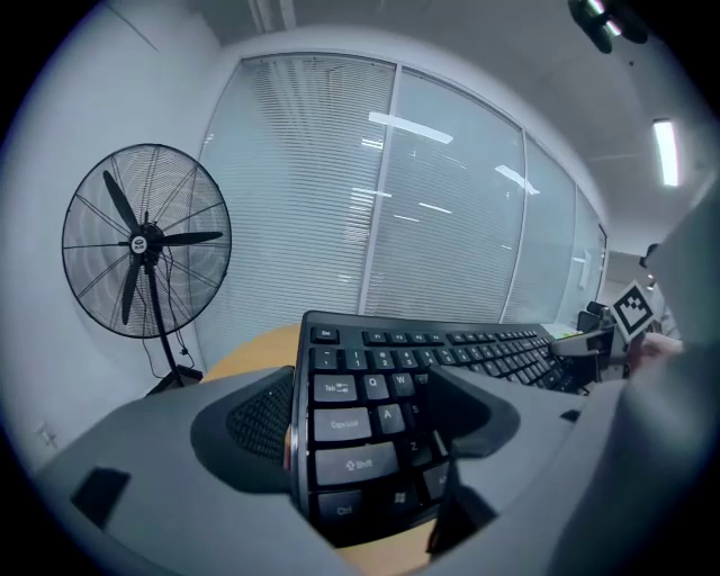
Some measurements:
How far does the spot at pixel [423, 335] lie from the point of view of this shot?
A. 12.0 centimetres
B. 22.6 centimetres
A
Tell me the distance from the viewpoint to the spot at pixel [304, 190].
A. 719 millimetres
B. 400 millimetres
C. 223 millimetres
A
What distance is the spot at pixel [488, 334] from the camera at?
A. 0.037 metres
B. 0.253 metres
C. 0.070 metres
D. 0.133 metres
D
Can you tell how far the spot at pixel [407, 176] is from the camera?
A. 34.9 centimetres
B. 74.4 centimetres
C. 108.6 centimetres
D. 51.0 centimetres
B
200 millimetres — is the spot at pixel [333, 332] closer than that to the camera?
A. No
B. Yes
B
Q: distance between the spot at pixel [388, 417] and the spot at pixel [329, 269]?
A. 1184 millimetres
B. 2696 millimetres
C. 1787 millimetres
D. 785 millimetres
D
